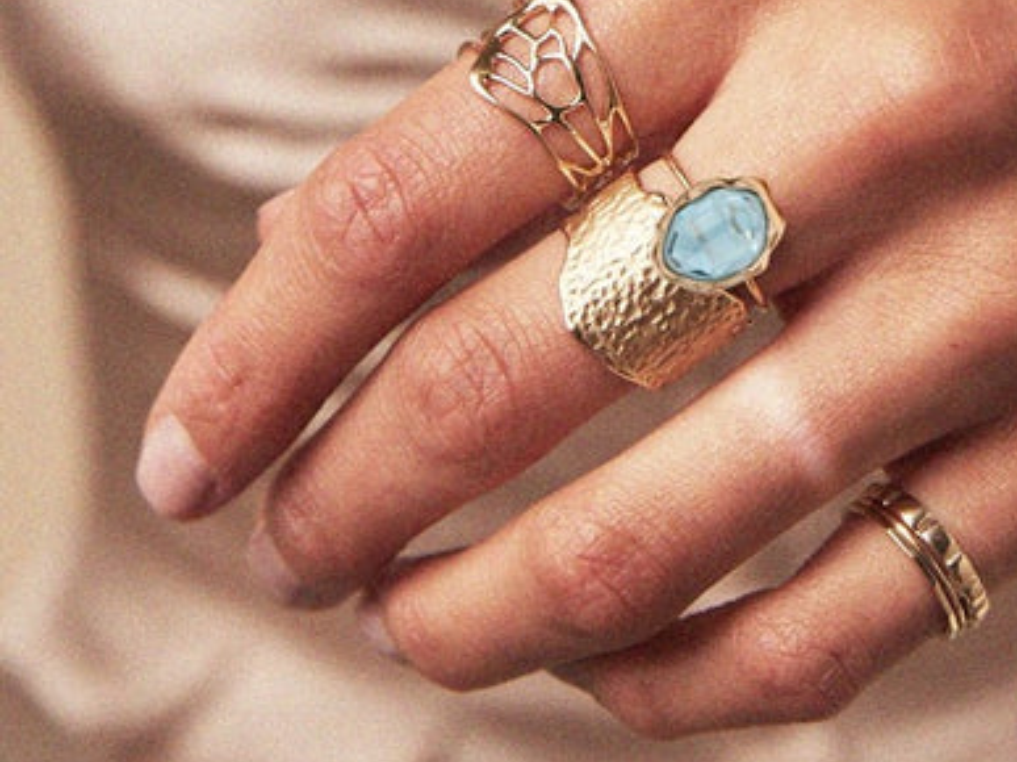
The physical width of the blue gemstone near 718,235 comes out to 0.4 inches.
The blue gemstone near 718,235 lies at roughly 10.3 inches from the camera.
